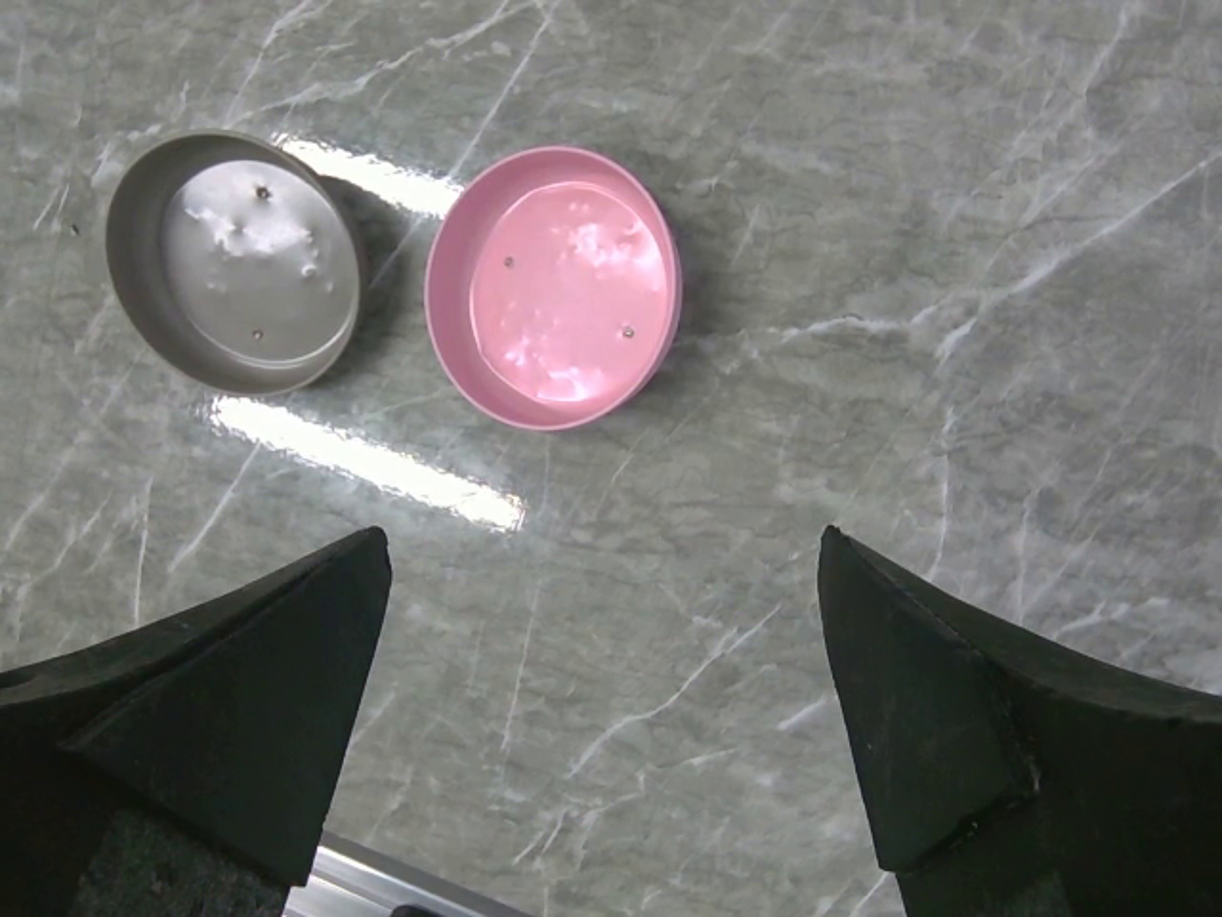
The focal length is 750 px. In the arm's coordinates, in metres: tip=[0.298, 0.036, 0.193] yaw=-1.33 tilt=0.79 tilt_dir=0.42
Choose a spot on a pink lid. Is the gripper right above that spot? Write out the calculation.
Pink lid: at (554, 285)
Going straight down, the gripper lands at: (689, 454)
Error right in the image ≈ -0.058 m
Error up in the image ≈ 0.072 m
Image right, in the arm's axes = (cos(yaw), sin(yaw)) = (cos(-1.33), sin(-1.33)) = (0.238, -0.971)
Image up, in the arm's axes = (-sin(yaw), cos(yaw)) = (0.971, 0.238)
Move = error right × image right + error up × image up = -0.058 × (0.238, -0.971) + 0.072 × (0.971, 0.238) = (0.056, 0.073) m
Target = tip + move = (0.298, 0.036) + (0.056, 0.073) = (0.354, 0.109) m
Length of the move = √(0.056² + 0.073²) = 0.092 m
Lined up (within 0.02 m)? 0.092 ≥ 0.02, so no
